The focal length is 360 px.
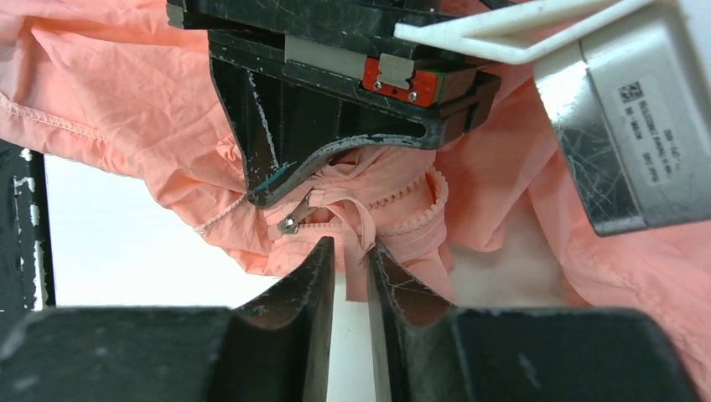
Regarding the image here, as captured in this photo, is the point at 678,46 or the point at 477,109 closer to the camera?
the point at 678,46

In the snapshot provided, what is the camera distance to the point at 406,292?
0.285 ft

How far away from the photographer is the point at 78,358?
3.1cm

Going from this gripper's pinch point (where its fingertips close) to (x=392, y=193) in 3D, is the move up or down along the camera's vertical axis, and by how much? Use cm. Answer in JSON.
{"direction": "up", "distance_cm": 2.0}

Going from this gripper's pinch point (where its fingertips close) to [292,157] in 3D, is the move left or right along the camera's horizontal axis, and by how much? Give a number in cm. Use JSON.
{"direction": "left", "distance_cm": 2.3}

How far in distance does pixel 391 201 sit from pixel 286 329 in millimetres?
110

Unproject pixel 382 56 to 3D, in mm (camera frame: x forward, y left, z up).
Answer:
(89, -7, 36)

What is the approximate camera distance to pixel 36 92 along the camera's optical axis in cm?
19.4

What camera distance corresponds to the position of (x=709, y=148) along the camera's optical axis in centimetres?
6.8

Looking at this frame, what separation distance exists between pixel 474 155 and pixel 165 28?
16.8 cm

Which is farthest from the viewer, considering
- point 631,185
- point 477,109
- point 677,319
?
point 677,319

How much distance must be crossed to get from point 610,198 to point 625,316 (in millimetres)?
57

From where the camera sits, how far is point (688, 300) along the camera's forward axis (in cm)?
13.7

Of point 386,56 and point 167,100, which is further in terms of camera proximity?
point 167,100

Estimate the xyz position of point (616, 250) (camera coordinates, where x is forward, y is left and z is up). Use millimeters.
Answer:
(149, -109, -20)

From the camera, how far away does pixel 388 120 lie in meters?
0.109

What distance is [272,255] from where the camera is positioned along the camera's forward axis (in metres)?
0.180

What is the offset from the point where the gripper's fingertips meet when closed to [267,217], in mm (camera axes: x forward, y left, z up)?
(31, 41, 9)

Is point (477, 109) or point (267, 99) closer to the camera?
point (477, 109)

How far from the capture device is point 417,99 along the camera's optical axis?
0.299ft

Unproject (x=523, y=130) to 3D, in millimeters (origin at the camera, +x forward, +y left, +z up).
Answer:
(154, -72, 31)

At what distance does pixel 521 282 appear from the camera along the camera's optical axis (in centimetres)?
20.8

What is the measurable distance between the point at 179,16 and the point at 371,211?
96 mm

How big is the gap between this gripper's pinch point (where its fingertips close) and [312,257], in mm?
35

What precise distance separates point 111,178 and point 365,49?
0.575ft

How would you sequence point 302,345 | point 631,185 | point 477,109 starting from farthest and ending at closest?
point 477,109 > point 631,185 > point 302,345
